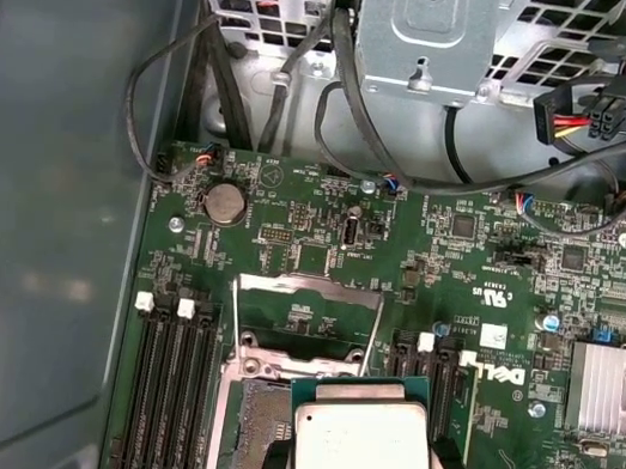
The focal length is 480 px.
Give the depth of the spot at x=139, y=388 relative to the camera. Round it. The camera is 23 centimeters from the spot at x=139, y=388.
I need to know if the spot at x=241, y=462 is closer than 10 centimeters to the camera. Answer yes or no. No
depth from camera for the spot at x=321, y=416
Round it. The depth is 15 centimeters.
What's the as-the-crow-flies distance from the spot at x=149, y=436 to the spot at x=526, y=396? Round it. 19 centimeters
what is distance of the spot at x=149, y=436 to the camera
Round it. Maybe 23 centimeters.
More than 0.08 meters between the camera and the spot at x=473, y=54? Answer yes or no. Yes
